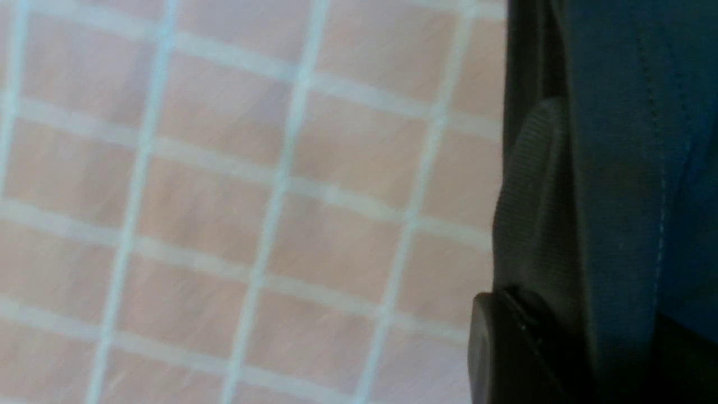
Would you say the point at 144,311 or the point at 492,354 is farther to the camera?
the point at 144,311

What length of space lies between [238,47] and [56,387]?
0.459 feet

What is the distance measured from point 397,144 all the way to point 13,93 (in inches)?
5.13

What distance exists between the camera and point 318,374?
18.6 centimetres

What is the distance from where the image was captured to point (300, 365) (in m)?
0.186

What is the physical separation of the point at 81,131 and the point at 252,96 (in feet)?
0.193

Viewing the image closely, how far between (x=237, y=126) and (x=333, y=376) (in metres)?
0.096

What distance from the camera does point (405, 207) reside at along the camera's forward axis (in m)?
0.176

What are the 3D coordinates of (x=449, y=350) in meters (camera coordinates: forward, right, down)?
(0.185, 0.032, 0.052)

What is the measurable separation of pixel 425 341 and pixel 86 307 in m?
0.122

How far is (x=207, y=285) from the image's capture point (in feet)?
0.593

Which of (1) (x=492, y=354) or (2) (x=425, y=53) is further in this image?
(2) (x=425, y=53)

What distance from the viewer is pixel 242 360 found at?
18.5 centimetres

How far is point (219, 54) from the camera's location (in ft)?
0.552

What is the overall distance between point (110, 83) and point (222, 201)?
53 millimetres

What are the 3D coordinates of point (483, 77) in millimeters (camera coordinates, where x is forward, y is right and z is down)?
(170, 41, -44)

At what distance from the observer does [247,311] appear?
18.2 centimetres

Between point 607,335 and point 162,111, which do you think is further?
point 162,111

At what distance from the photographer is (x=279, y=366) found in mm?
186

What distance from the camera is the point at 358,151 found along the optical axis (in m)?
0.173

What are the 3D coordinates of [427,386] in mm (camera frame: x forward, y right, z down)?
(187, 24, 65)
